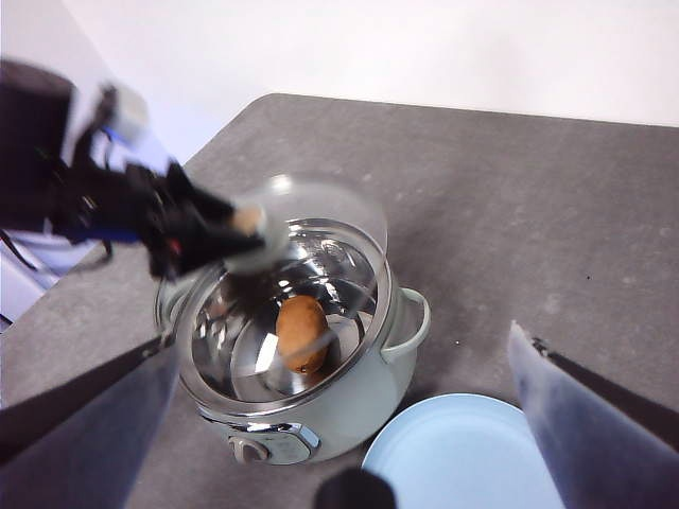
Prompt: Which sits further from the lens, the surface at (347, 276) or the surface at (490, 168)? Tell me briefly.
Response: The surface at (490, 168) is further.

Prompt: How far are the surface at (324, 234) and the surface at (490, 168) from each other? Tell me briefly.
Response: Approximately 32.8 centimeters.

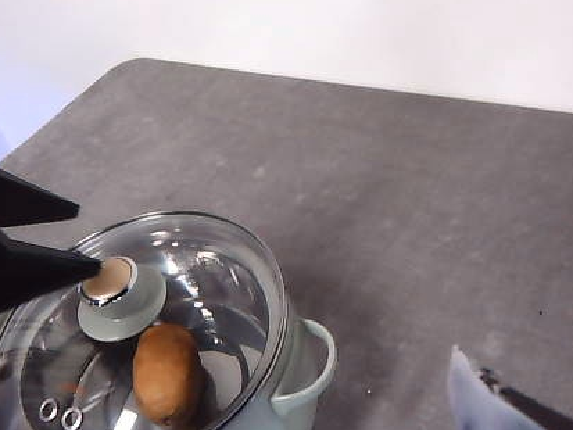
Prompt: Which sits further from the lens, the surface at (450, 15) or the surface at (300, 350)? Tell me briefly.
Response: The surface at (450, 15) is further.

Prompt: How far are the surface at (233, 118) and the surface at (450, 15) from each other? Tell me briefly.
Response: Approximately 31.4 centimeters.

